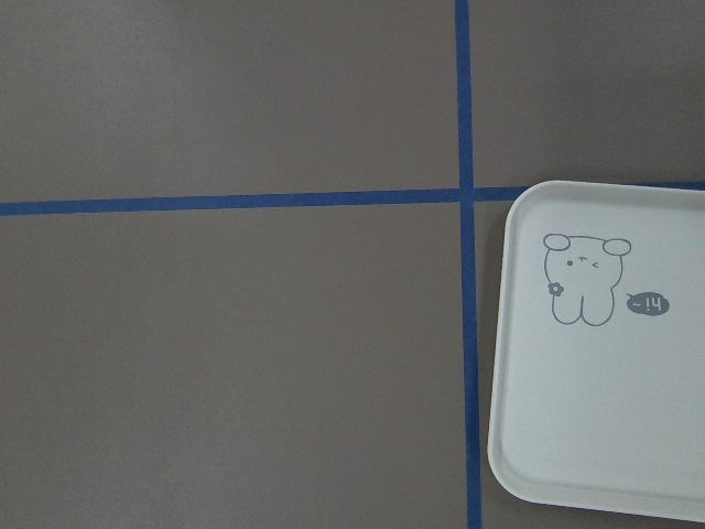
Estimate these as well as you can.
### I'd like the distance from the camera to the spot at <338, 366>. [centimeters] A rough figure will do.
38

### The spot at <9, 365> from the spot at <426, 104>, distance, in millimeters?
377

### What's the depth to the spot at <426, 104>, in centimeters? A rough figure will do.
38

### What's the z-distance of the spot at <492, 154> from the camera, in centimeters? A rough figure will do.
37

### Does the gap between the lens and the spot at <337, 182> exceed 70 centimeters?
Nope.

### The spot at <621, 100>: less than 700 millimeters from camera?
Yep.

